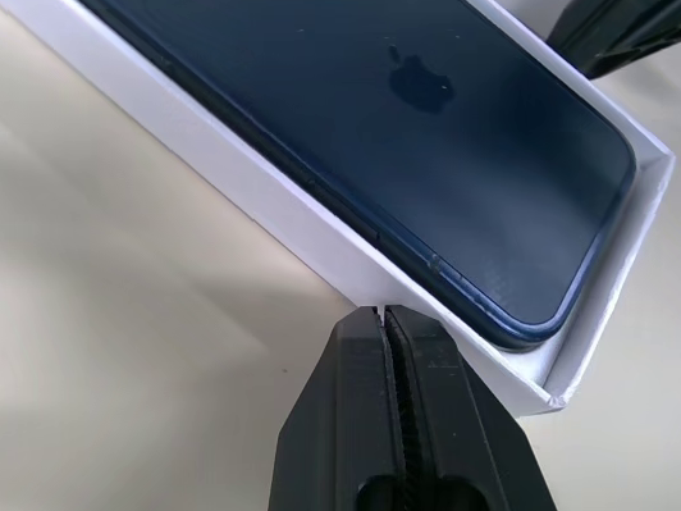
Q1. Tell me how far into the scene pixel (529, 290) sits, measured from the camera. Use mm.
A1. It's 101 millimetres away.

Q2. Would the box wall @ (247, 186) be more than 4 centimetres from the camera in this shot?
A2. Yes.

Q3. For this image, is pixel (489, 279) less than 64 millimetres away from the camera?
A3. No.

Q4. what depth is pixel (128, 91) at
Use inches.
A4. It's roughly 4.2 inches from the lens.

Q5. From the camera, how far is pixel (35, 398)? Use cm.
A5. 8.8 centimetres, roughly.

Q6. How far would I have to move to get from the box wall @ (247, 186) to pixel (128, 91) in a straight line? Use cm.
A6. 3.3 centimetres

